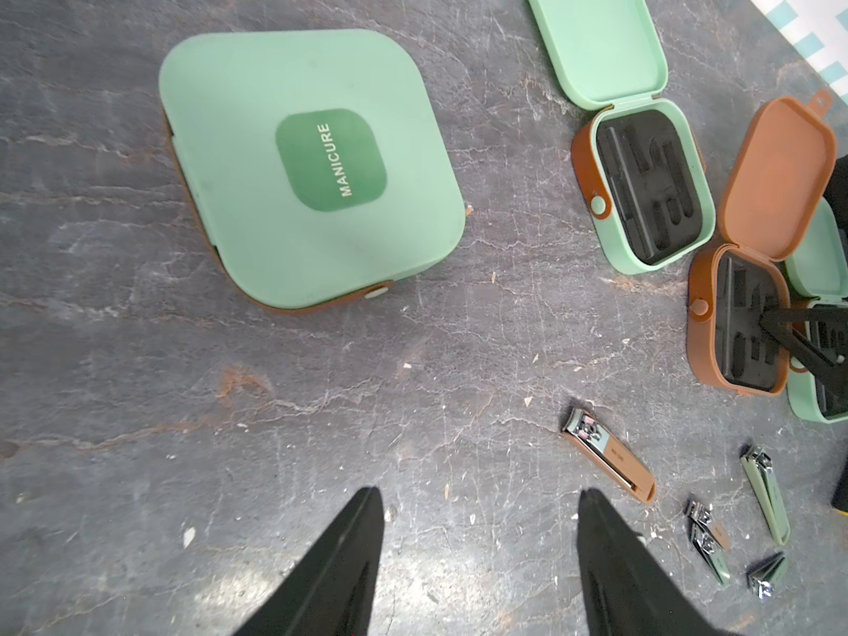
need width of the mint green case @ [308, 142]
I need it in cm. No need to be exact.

approx. 11 centimetres

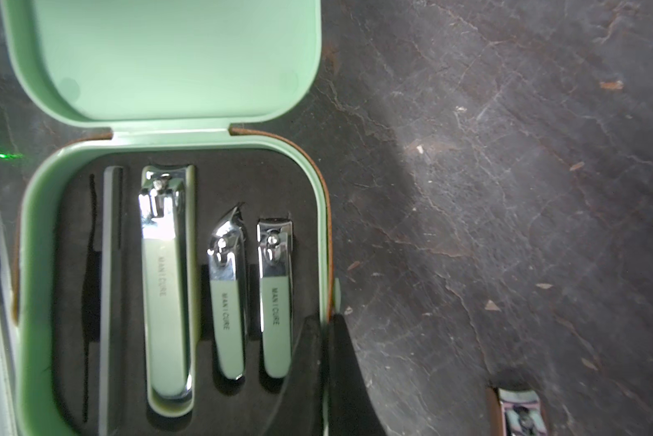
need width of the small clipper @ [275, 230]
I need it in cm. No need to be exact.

approx. 1 centimetre

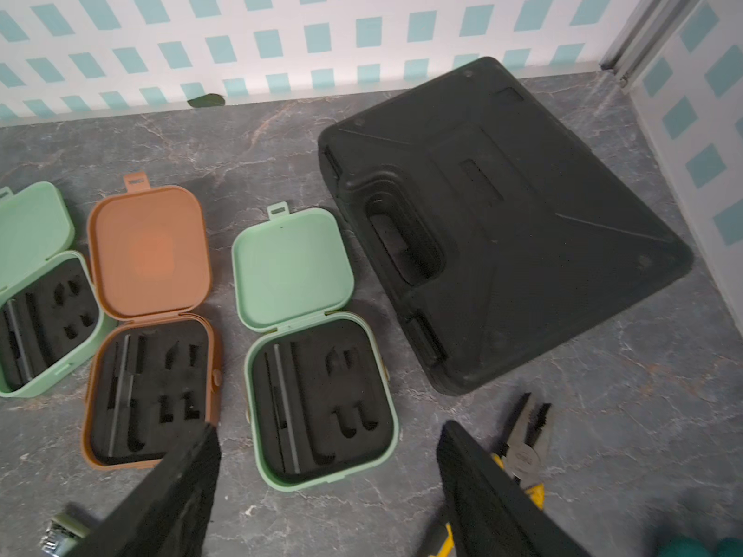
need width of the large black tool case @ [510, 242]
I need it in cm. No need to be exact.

approx. 19 centimetres

